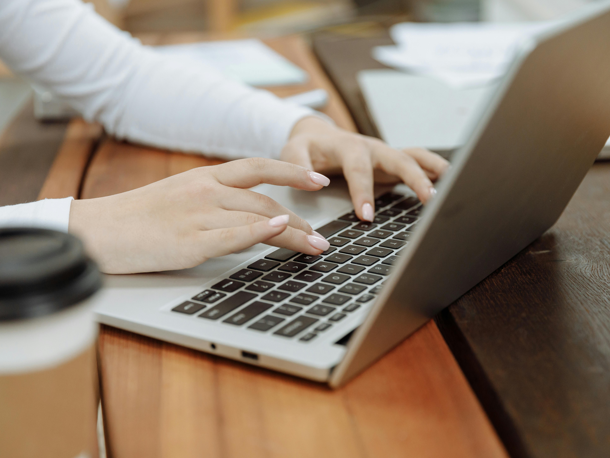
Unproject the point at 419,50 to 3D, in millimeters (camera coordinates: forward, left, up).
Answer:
(1118, -229, 356)

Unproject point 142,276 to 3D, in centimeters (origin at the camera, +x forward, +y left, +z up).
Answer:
(44, 13, -4)

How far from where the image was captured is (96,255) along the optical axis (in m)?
0.44

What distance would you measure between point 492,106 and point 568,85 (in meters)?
0.10

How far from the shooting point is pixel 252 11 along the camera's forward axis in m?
2.47

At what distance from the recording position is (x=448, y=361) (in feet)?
1.23

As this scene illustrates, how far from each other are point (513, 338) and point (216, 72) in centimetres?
62

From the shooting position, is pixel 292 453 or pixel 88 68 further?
pixel 88 68

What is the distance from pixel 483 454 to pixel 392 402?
0.06 m

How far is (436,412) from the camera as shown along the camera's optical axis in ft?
1.08

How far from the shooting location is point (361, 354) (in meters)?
0.33

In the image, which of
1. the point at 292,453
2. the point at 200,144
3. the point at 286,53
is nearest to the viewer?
the point at 292,453

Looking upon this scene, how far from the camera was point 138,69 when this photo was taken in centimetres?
81

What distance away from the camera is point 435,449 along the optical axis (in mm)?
305

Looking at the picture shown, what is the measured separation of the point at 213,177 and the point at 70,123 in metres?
0.51

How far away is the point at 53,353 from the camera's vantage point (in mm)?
223

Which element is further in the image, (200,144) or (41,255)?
(200,144)

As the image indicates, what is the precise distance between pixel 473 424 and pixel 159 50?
1007mm

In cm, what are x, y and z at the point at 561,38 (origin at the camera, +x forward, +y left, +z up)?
(30, -13, 10)

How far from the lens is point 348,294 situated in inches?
16.0

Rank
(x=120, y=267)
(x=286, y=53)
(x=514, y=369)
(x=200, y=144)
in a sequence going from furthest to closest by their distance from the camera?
(x=286, y=53)
(x=200, y=144)
(x=120, y=267)
(x=514, y=369)

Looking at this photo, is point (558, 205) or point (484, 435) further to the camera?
point (558, 205)

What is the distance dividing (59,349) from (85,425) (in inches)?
2.6
